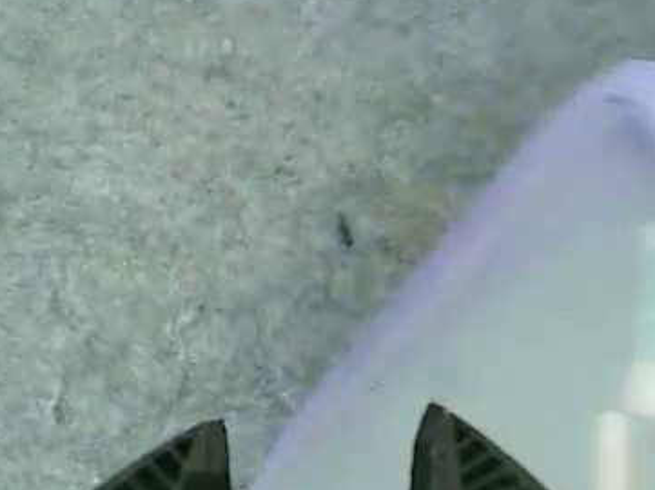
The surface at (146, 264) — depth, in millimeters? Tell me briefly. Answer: The surface at (146, 264) appears at a camera distance of 291 mm.
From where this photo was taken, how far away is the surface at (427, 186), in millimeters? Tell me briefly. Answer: Along the camera's viewing axis, the surface at (427, 186) is 327 mm out.
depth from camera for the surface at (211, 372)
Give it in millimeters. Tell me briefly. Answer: Relative to the camera, the surface at (211, 372) sits at a depth of 294 mm.
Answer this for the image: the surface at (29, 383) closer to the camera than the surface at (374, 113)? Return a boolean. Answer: True
